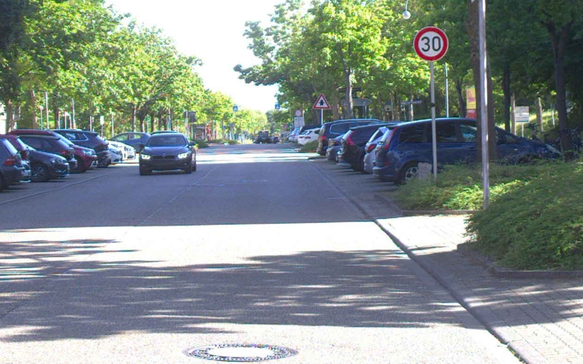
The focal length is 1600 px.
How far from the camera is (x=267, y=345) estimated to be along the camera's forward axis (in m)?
11.4

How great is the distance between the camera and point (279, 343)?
37.7 feet

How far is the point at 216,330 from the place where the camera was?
1231 centimetres

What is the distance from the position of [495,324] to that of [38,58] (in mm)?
64684

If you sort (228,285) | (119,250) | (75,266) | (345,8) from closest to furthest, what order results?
(228,285) → (75,266) → (119,250) → (345,8)

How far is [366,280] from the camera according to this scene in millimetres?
16389

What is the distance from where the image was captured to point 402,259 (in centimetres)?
1926

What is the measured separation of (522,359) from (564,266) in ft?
14.4

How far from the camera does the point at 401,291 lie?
15.3 meters

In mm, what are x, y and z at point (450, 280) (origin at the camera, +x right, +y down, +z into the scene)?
(1599, 986, 16103)

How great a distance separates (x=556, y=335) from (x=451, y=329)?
0.95 m

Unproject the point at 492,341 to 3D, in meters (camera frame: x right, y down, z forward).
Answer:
(1.48, 1.17, 11.85)

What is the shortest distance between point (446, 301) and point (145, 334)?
3520 mm

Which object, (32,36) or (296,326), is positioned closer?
(296,326)

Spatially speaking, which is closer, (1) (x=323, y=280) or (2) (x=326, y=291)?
(2) (x=326, y=291)

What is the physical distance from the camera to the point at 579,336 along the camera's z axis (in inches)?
459

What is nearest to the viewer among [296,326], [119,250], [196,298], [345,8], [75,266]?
[296,326]

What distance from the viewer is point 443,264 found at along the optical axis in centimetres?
1766

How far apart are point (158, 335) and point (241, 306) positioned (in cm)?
213

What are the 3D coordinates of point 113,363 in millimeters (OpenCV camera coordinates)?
(-1162, 1177, 10451)

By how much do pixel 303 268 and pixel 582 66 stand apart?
3996cm

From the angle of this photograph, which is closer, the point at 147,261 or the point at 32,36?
the point at 147,261

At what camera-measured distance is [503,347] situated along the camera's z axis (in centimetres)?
1159
